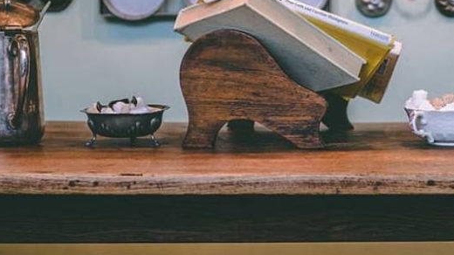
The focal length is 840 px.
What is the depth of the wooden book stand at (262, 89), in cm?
154.9
